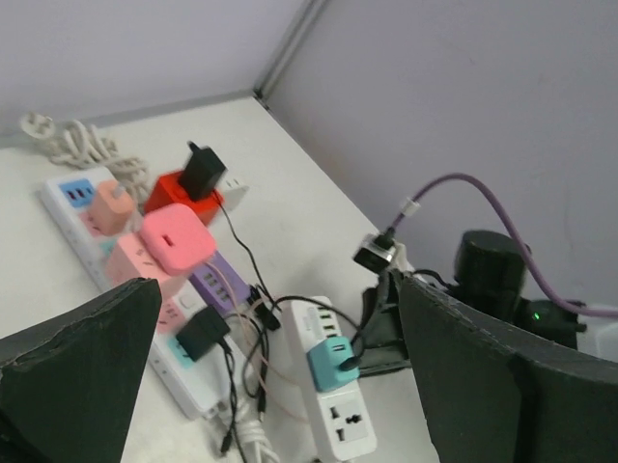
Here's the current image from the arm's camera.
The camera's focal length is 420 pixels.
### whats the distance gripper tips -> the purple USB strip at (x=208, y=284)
about 34.2 cm

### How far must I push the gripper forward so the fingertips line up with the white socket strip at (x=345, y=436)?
about 2.1 cm

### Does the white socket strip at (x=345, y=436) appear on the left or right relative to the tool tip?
right

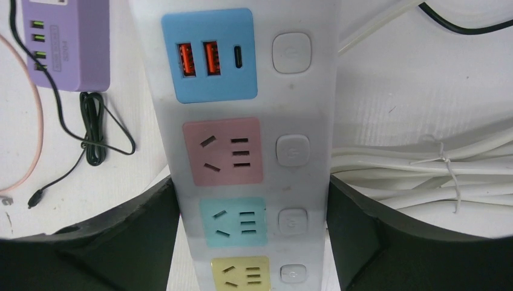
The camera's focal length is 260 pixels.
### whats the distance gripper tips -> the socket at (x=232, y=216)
about 3.0 cm

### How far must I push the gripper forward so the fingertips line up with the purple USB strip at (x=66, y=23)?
about 10.8 cm

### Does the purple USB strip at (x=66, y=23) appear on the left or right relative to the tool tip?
left

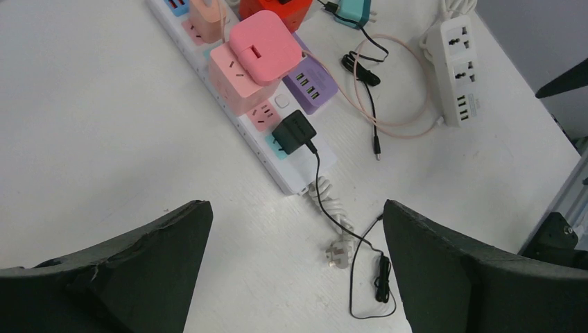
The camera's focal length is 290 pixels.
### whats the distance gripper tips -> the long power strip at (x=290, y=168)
about 20.0 cm

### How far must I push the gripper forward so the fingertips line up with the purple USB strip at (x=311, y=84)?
about 22.6 cm

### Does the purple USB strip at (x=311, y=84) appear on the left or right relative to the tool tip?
right

